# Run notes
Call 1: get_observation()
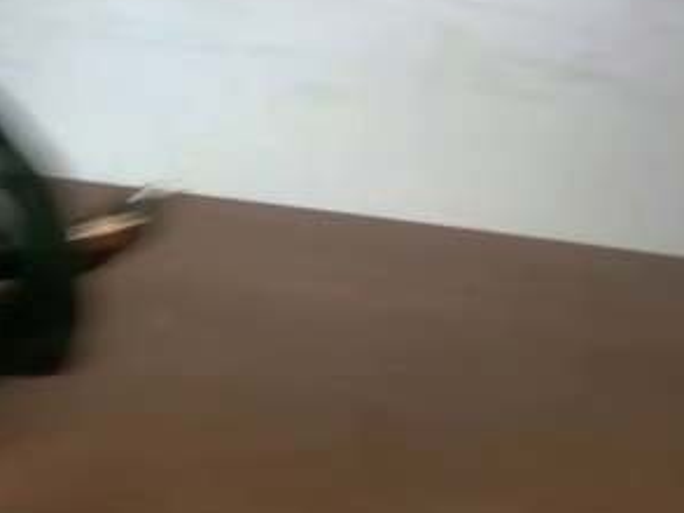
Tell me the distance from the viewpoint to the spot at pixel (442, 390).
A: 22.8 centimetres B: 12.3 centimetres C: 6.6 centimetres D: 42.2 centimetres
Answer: D: 42.2 centimetres
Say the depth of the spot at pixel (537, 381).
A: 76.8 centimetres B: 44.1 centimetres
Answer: B: 44.1 centimetres
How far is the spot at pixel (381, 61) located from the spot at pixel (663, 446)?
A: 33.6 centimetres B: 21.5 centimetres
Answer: A: 33.6 centimetres
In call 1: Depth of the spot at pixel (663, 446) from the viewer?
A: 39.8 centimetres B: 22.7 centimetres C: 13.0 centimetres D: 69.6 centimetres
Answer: A: 39.8 centimetres
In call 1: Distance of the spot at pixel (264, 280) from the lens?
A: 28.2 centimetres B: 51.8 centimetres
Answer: B: 51.8 centimetres
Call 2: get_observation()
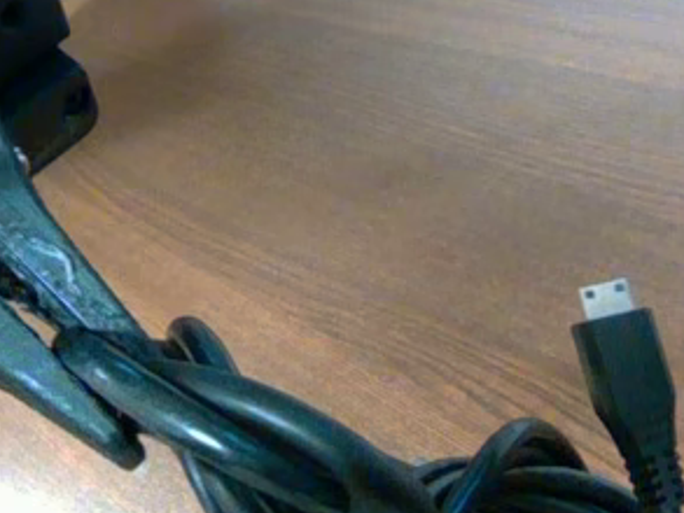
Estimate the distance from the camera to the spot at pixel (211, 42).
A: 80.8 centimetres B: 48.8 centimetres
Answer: A: 80.8 centimetres
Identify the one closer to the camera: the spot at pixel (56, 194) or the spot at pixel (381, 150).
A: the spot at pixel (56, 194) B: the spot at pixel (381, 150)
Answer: B: the spot at pixel (381, 150)
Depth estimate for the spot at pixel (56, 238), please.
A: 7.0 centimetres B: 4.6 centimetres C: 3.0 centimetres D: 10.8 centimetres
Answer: D: 10.8 centimetres
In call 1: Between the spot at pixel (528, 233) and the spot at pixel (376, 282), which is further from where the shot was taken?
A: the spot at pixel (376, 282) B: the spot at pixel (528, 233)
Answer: B: the spot at pixel (528, 233)
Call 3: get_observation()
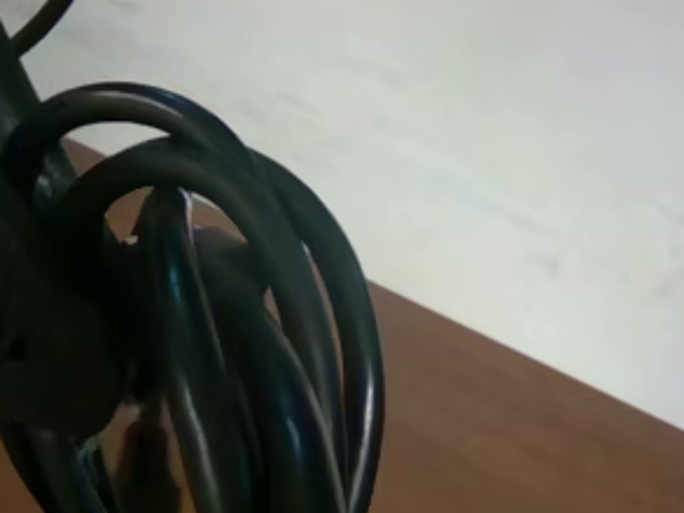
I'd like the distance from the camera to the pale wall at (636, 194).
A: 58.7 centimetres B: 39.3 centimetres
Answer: A: 58.7 centimetres
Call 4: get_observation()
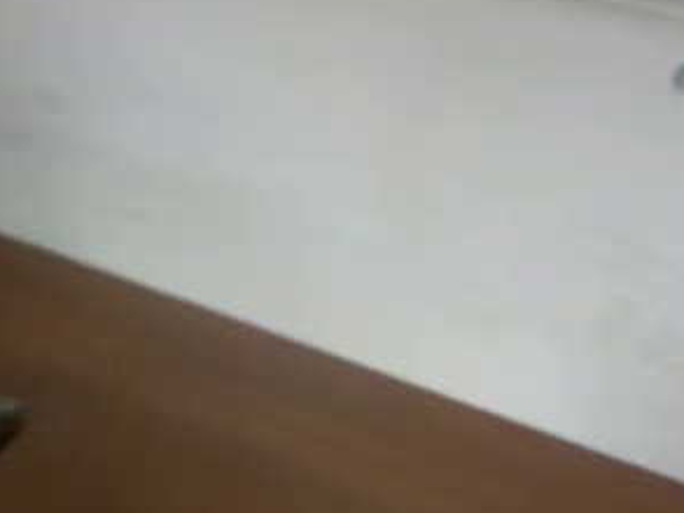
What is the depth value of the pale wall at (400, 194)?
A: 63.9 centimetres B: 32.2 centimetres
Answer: A: 63.9 centimetres
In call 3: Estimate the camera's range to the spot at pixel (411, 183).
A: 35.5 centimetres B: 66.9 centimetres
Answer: B: 66.9 centimetres
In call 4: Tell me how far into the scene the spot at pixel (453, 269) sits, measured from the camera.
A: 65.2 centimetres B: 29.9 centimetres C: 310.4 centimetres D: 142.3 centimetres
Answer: A: 65.2 centimetres
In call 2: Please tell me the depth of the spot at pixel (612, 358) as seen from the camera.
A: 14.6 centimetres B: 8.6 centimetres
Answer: A: 14.6 centimetres
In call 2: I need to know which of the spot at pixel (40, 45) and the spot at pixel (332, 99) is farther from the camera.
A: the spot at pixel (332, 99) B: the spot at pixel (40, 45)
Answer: A: the spot at pixel (332, 99)
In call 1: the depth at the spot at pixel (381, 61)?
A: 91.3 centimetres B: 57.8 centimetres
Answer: B: 57.8 centimetres
